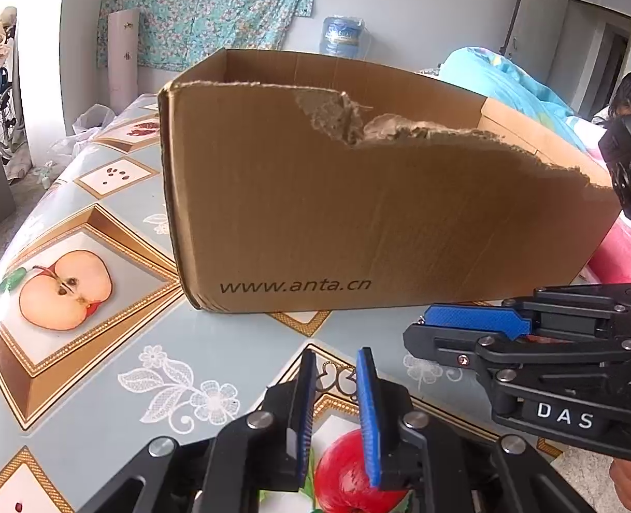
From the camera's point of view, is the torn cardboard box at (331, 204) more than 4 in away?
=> yes
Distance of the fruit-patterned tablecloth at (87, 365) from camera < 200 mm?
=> yes
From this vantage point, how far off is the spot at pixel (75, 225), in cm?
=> 18.7
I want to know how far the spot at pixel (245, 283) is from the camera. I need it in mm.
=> 146
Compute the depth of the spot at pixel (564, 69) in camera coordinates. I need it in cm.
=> 209.3
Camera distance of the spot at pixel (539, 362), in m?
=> 0.080
